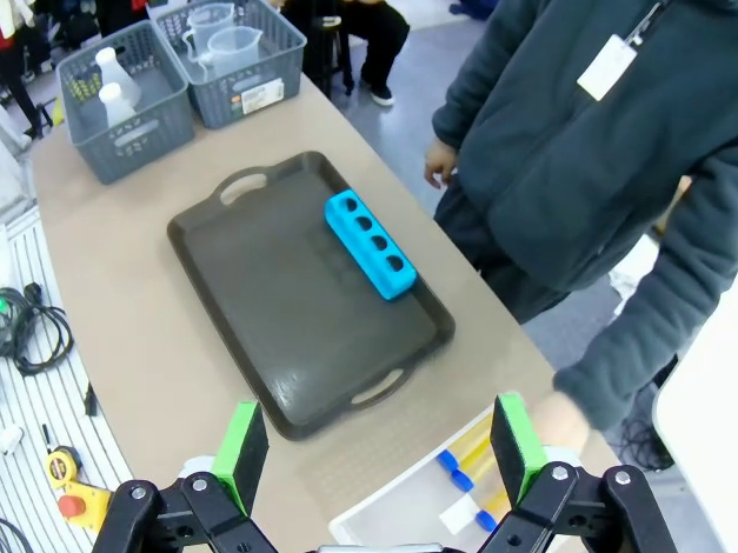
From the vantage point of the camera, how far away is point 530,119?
1.772ft

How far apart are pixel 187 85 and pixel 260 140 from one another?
173 millimetres

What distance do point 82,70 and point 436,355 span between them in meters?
0.896

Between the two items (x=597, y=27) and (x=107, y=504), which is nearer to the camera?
(x=597, y=27)

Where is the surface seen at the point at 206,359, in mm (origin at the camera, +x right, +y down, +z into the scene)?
(-228, 115, 563)

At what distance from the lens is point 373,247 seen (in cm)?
61.1

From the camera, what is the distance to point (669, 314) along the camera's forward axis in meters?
0.398

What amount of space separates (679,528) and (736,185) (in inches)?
71.30

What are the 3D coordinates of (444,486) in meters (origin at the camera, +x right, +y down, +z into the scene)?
(0.101, 0.282, 0.521)

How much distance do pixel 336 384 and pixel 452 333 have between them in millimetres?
175

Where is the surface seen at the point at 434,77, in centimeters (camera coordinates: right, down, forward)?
(37.1, -113.3, 222.8)

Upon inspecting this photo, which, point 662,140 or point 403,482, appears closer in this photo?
point 662,140

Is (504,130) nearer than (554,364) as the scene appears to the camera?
Yes

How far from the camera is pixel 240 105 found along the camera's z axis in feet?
2.361

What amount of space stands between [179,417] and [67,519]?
37.3cm

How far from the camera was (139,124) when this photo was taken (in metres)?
0.602

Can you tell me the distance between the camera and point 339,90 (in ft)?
6.858

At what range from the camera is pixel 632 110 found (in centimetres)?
40.8

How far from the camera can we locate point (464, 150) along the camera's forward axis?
0.700 meters

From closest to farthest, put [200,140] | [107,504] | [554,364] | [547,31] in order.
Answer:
[547,31]
[107,504]
[200,140]
[554,364]

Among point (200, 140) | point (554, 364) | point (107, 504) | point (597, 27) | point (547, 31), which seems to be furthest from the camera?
point (554, 364)

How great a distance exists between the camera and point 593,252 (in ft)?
1.859

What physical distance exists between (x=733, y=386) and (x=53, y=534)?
1.370 m
